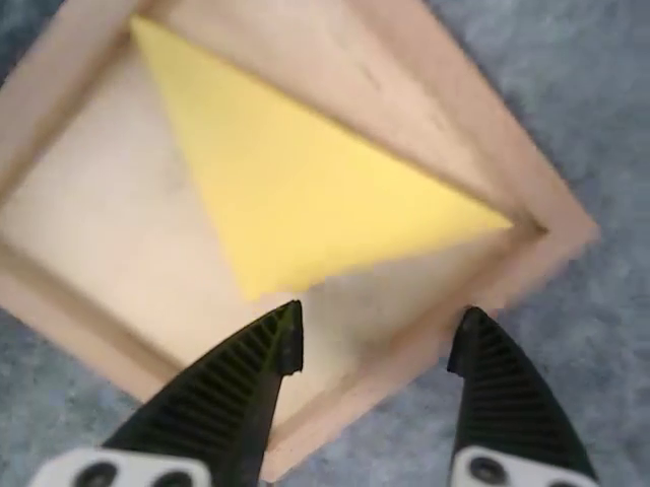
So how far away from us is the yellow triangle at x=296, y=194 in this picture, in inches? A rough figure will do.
Approximately 4 in
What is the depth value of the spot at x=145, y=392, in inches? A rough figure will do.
Approximately 5 in
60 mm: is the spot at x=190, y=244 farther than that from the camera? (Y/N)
Y
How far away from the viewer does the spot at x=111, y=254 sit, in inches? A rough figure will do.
Approximately 5 in
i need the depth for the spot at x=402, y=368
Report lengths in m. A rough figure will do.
Approximately 0.13 m
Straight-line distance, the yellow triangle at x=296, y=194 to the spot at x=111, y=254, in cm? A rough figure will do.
Approximately 5 cm
